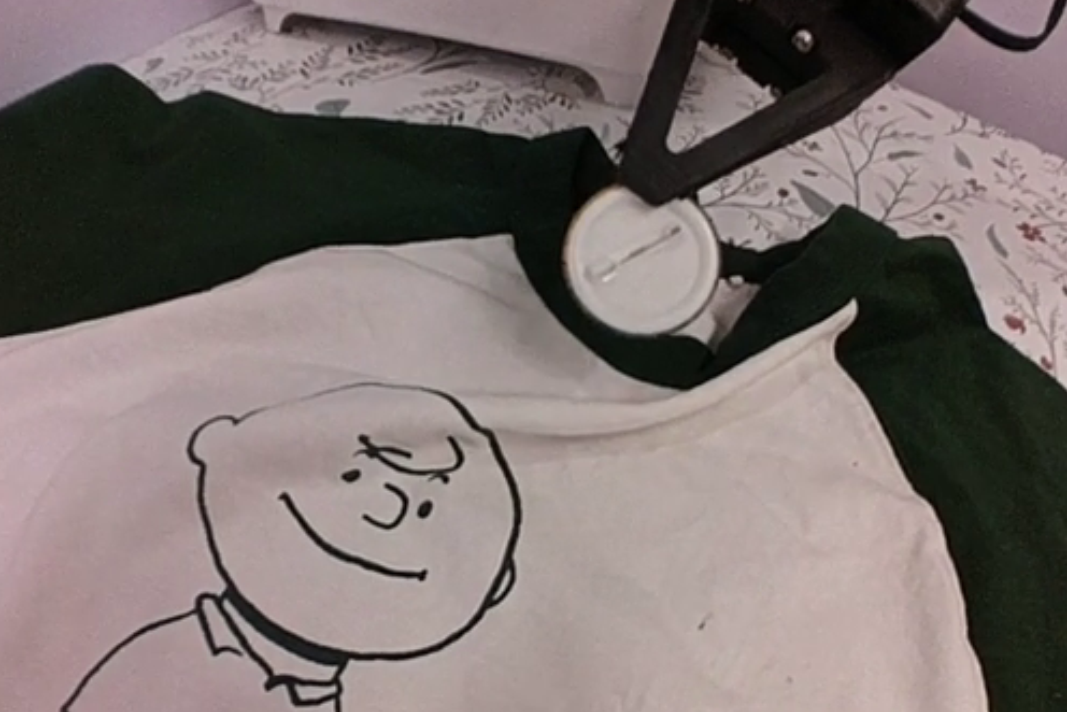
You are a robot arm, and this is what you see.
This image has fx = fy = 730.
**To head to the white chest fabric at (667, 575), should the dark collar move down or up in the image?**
Down.

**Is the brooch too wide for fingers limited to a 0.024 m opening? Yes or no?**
Yes.

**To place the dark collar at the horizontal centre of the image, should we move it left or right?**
Left.

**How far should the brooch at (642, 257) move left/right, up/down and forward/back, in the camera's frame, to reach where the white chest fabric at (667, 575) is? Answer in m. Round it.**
Right 0.01 m; down 0.09 m; back 0.01 m.

